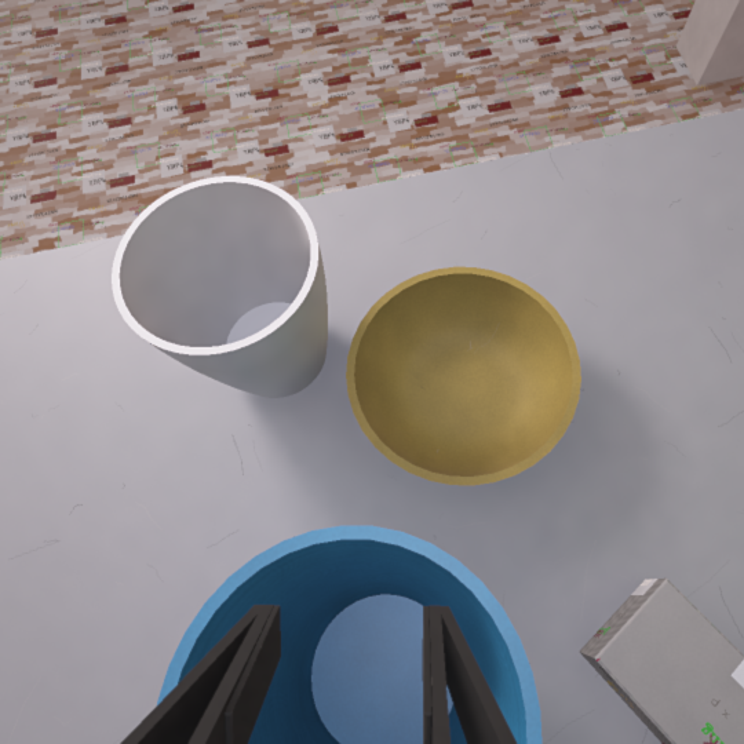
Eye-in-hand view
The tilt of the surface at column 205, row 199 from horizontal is 87°.
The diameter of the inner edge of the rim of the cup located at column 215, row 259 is 5.7 cm.
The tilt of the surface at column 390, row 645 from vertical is 90°.
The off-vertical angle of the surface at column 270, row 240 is 8°.
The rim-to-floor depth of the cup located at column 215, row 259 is 6.3 cm.
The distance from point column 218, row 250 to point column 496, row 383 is 11.5 cm.
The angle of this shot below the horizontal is 68°.
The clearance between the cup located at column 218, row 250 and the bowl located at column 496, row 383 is 1.0 cm.
